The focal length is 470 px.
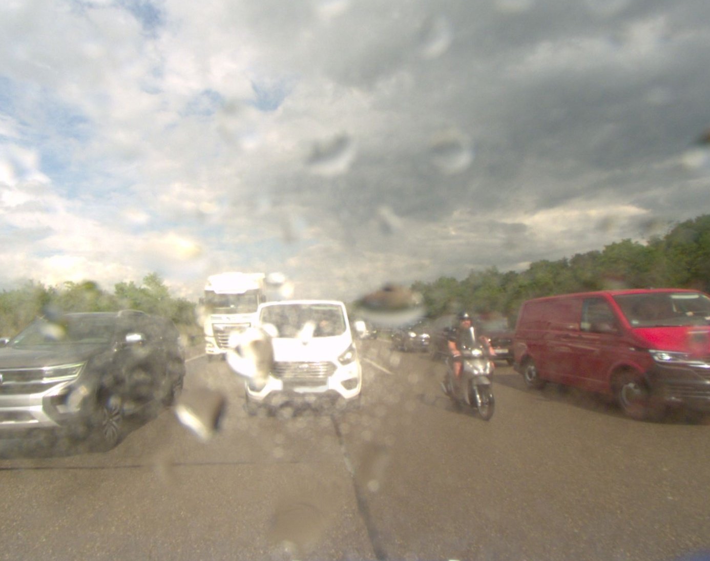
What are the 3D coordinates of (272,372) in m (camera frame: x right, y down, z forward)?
(-1.32, 1.43, 7.04)

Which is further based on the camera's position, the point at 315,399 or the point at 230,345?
the point at 230,345

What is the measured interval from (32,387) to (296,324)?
22.2ft

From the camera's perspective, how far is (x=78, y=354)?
5.76 meters

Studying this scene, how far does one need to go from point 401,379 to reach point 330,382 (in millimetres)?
5766

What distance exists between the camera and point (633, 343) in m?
7.05

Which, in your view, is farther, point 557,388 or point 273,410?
point 557,388

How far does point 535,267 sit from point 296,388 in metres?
81.6

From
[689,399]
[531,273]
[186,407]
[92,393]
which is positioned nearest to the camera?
[92,393]

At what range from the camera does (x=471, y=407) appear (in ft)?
24.9

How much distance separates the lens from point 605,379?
24.5 feet

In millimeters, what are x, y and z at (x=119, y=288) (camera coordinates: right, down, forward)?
(-27093, 897, 50460)

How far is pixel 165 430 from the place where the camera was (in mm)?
6938

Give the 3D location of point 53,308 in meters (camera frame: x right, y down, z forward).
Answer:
(-21.41, 1.91, 30.43)

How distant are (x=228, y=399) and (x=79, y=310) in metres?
30.8

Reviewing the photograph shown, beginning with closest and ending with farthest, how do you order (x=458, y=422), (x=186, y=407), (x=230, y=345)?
(x=458, y=422) < (x=186, y=407) < (x=230, y=345)

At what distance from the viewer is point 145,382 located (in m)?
6.69

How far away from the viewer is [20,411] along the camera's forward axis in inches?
176

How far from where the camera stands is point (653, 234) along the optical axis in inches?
2214

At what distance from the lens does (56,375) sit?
470cm

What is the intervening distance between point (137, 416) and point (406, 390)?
20.7 feet

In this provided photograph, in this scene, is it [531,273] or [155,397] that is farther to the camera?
[531,273]

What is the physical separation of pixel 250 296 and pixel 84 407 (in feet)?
50.7
